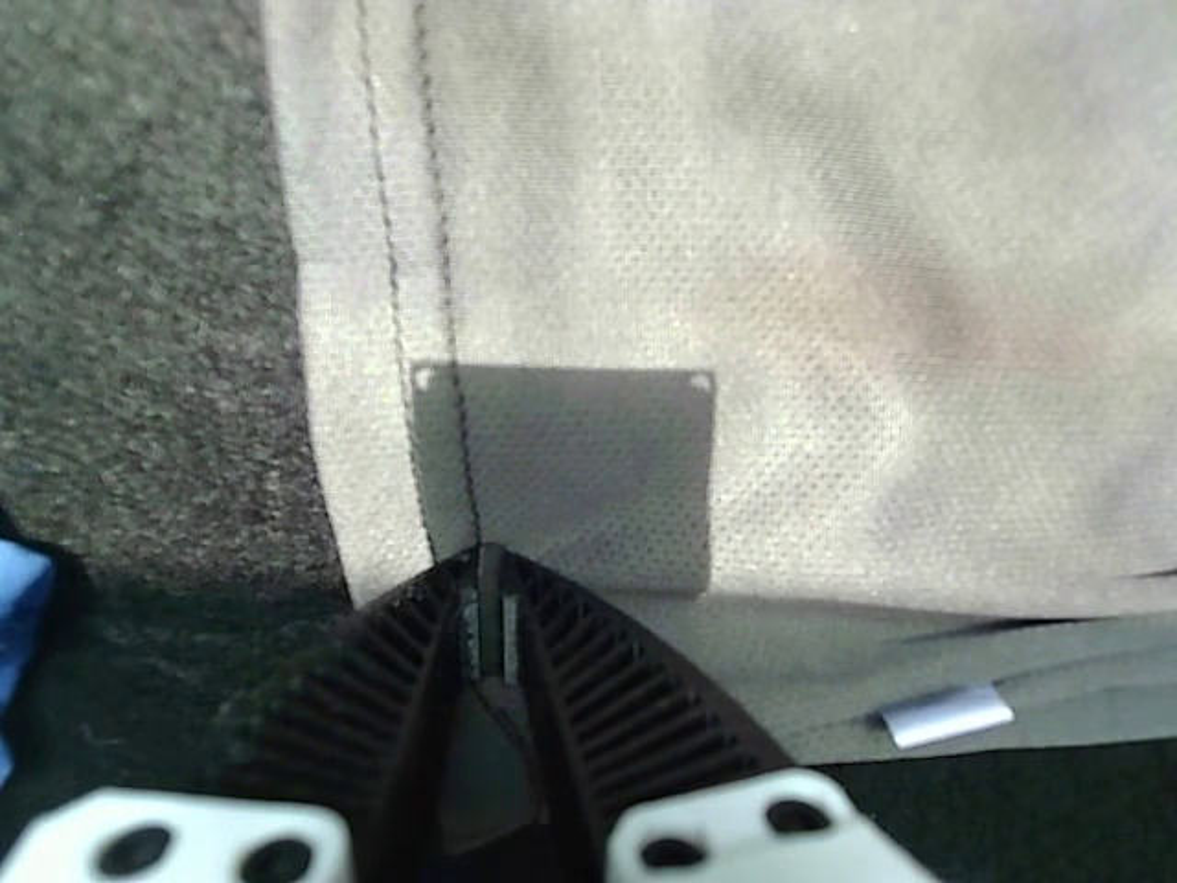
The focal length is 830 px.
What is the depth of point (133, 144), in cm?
10.7
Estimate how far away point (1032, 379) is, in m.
0.124
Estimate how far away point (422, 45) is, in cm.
10.5
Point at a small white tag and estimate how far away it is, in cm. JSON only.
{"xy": [944, 716], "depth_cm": 13.9}
